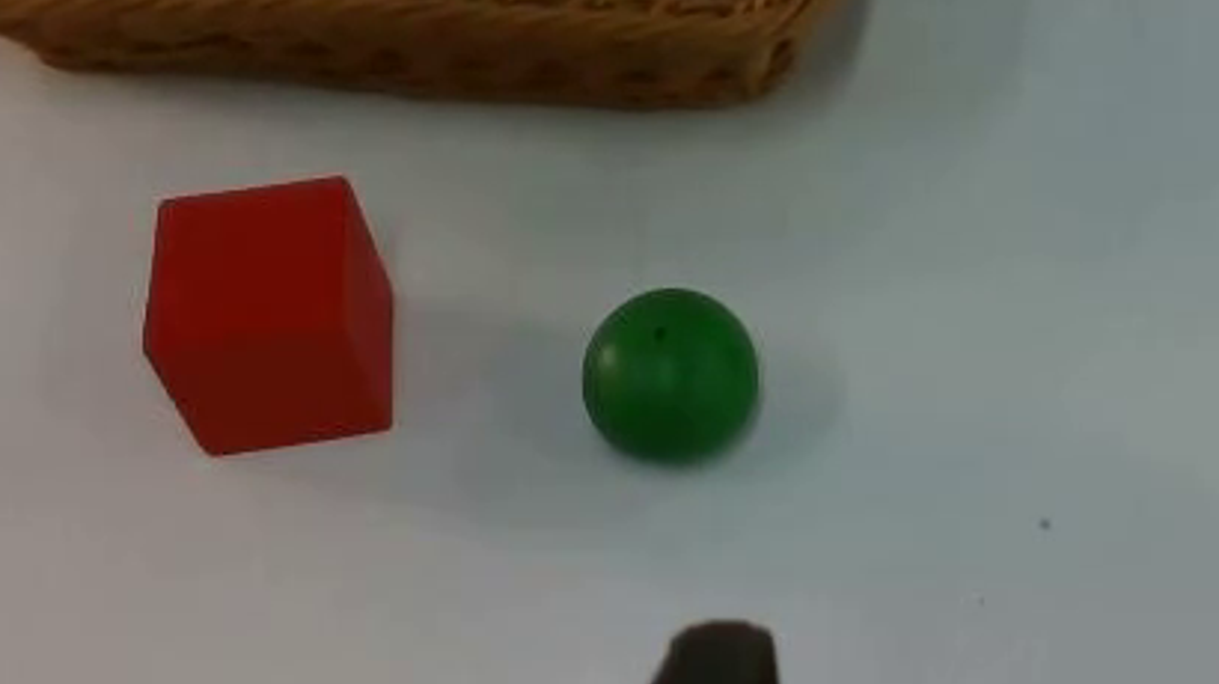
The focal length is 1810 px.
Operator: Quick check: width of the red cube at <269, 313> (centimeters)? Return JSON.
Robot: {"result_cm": 6.3}
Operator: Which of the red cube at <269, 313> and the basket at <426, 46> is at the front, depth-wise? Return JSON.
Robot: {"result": "red cube"}
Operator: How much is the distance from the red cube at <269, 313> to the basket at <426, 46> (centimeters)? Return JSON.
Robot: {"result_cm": 11.0}
